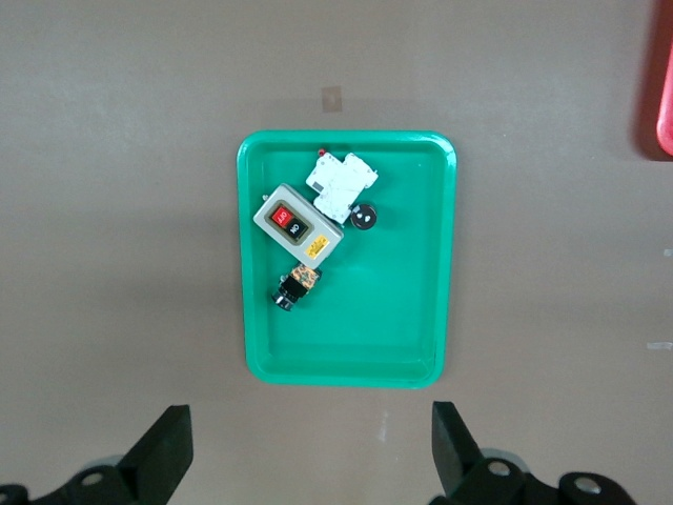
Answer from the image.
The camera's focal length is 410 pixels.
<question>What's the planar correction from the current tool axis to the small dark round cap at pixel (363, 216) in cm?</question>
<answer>Right: 3.7 centimeters and up: 8.2 centimeters.</answer>
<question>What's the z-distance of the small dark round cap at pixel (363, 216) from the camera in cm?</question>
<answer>47.7 centimeters.</answer>
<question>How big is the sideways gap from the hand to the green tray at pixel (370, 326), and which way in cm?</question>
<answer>Right: 5.2 centimeters.</answer>
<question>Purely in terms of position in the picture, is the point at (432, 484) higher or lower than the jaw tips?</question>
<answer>Lower.</answer>
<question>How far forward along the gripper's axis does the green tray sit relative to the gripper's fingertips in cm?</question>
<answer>39.0 centimeters.</answer>
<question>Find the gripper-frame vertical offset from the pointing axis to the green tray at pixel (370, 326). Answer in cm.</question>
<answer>Down: 6.8 centimeters.</answer>
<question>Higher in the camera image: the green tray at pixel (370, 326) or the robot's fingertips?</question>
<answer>The green tray at pixel (370, 326).</answer>
